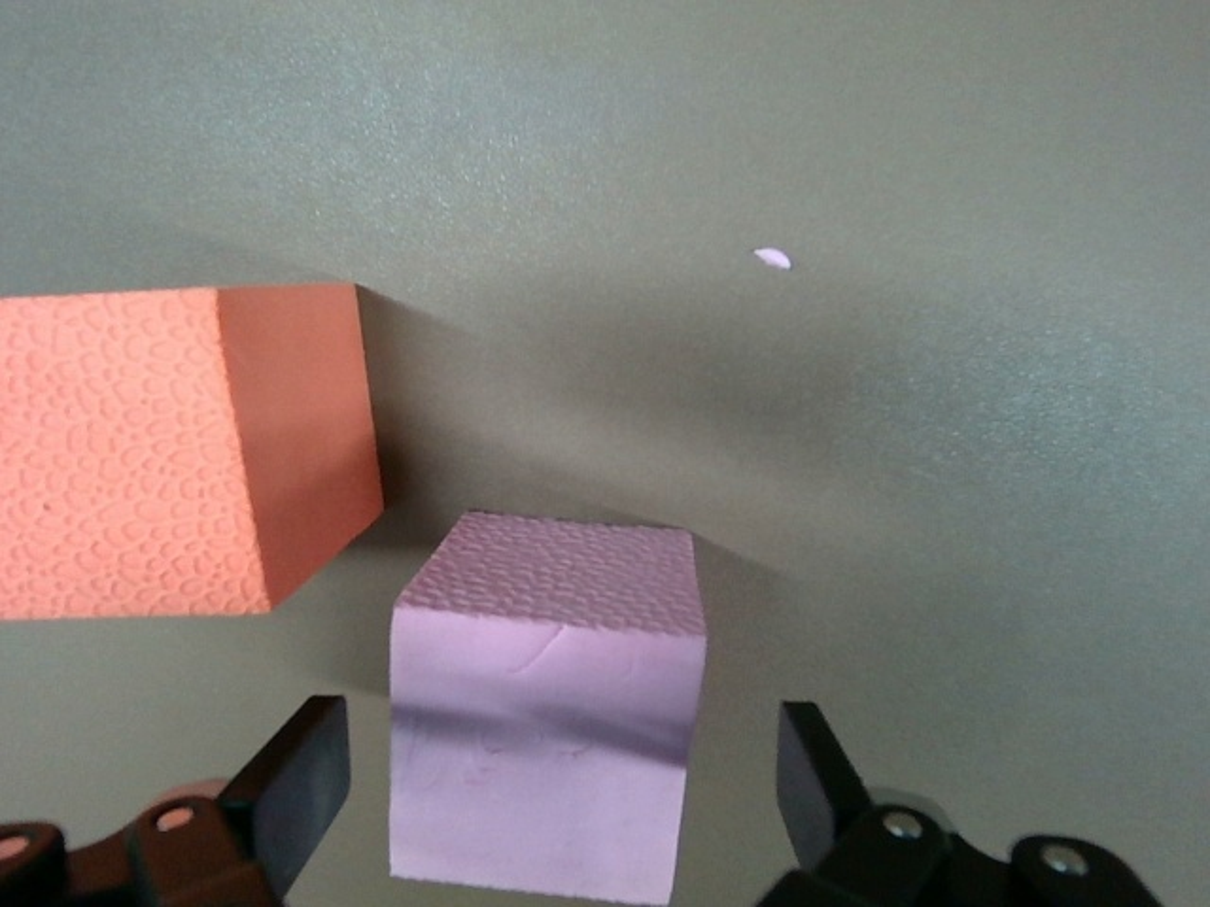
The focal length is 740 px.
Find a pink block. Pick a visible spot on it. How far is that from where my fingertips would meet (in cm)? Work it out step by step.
Where the fingertips would meet: at (564, 738), depth ≈ 16.4 cm
Pink block: at (191, 462), depth ≈ 12.8 cm
Forward = object depth − fingertip depth = 12.8 − 16.4 = -3.6 cm
Right of the fingertips ≈ -6.3 cm
Down from the fingertips ≈ -6.2 cm
Total distance = √(forward² + right² + down²) = √((-3.6)² + (-6.3)² + (-6.2)²) = 9.5 cm
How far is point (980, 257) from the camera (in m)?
0.172
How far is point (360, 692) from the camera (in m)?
0.209
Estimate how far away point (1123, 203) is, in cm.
16.8
